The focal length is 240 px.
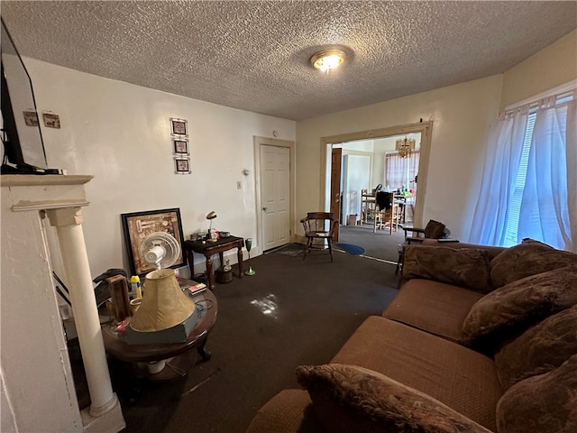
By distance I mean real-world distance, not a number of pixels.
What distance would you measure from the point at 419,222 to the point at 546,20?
2.26 m

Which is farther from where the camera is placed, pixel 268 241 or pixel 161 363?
pixel 268 241

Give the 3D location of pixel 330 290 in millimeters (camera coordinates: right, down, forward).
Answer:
(520, 922, 2932)

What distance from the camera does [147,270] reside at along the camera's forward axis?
2812 mm

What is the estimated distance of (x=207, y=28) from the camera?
1.70 m

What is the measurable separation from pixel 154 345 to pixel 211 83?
103 inches

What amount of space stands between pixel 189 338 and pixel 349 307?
5.77 ft

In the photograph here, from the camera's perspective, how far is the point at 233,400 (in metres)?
1.53

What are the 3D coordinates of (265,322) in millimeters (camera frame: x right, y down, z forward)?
(-227, 1046, 2336)

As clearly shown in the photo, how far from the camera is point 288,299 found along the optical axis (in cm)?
274

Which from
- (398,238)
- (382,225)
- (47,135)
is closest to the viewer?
(47,135)

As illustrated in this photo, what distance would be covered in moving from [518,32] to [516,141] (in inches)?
38.9

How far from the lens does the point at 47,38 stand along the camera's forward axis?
69.1 inches

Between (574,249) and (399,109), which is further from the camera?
(399,109)

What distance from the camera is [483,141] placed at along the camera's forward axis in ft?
9.22

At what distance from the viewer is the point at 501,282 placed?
5.53ft

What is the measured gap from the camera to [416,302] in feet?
5.71

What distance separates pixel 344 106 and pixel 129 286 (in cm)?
370

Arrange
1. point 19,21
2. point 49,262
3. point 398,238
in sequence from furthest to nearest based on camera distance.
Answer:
point 398,238 > point 19,21 > point 49,262

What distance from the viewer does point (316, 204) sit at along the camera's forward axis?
4629mm

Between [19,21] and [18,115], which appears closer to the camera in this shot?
[18,115]

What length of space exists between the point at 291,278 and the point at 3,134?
9.45 ft

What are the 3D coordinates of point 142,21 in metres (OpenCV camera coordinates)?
(-0.99, -1.32, 1.60)
